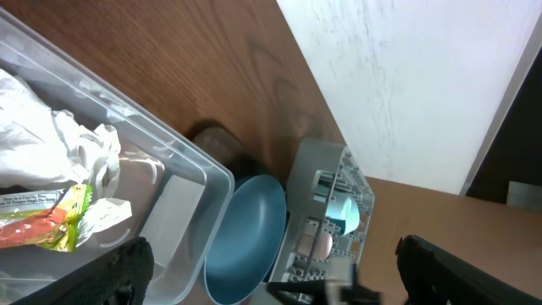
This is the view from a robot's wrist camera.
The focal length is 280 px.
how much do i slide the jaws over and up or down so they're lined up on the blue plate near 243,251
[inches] left by 2.1 inches, down by 11.6 inches
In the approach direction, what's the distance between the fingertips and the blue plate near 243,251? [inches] 11.3 inches
